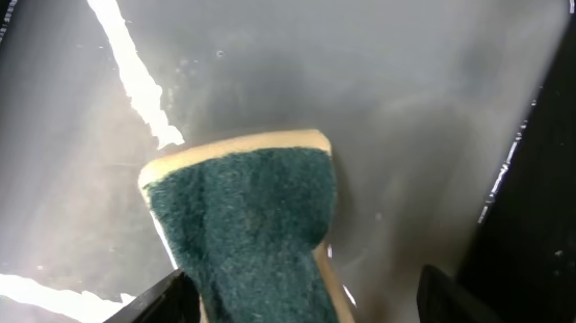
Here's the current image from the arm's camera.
Input: Is the sponge near [238, 193] to your left, gripper-wise? Answer yes or no.
Output: Yes
